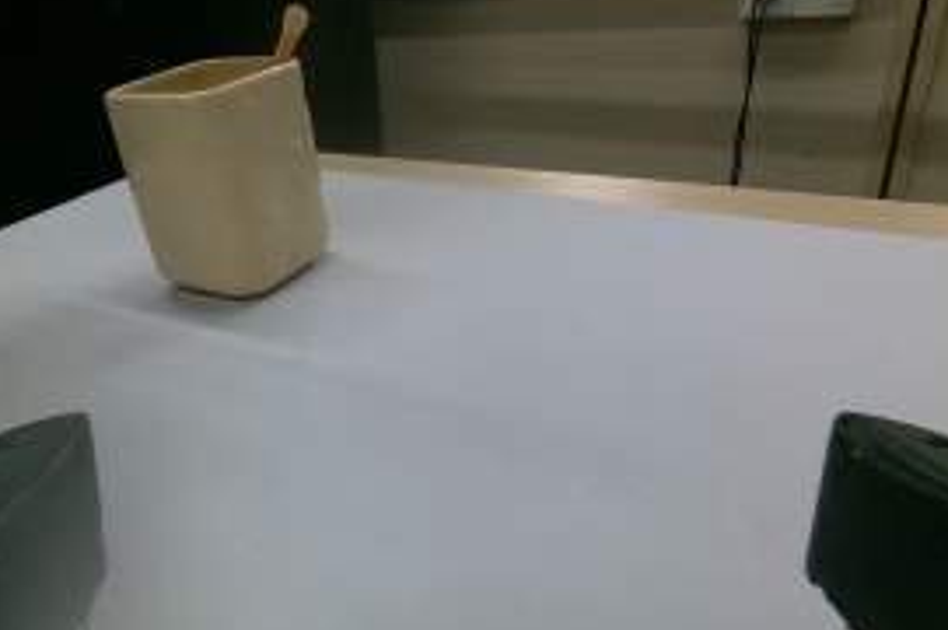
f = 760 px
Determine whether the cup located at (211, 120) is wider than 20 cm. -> No.
